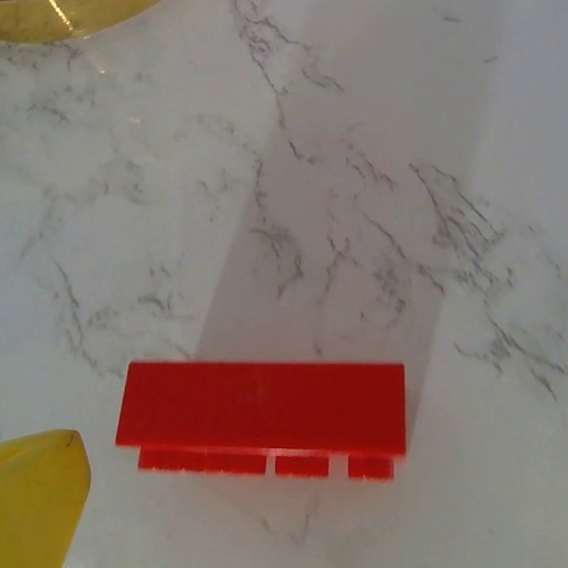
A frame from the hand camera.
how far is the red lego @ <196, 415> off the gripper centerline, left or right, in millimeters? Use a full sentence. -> Measured left/right from the fingertips, the red lego @ <196, 415> sits 30 millimeters left.
